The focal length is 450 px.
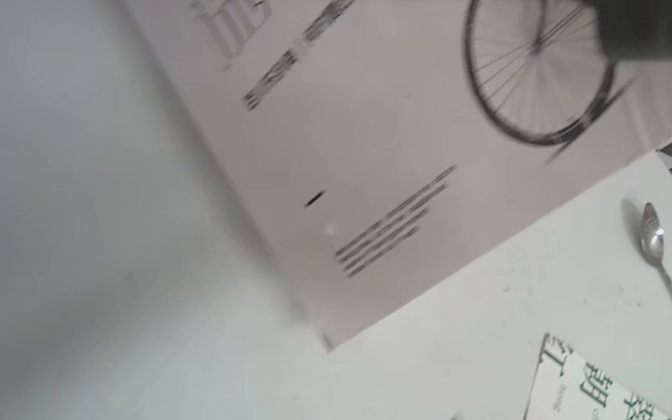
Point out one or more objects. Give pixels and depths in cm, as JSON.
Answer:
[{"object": "photo album", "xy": [346, 96], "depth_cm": 18.8}]

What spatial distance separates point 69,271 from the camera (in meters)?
0.22

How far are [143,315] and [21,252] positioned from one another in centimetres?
5.3

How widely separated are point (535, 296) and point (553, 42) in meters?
0.22

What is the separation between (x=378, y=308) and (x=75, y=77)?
0.18 metres

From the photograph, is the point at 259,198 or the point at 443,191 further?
the point at 259,198

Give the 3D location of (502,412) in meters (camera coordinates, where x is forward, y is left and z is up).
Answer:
(0.273, -0.105, -0.118)

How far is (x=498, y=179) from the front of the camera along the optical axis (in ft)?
0.53

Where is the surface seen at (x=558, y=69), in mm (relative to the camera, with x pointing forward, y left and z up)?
(140, -74, 44)

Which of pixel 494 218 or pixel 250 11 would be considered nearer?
pixel 494 218

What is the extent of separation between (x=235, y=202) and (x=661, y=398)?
1.154 ft

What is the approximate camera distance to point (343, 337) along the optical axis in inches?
8.77

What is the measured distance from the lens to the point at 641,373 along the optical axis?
33.0 centimetres

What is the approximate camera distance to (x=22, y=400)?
198 millimetres

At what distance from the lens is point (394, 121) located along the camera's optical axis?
179mm

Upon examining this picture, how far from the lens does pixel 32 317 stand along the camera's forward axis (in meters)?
0.21

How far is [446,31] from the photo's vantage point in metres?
0.16

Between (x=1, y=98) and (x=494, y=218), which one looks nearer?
(x=494, y=218)
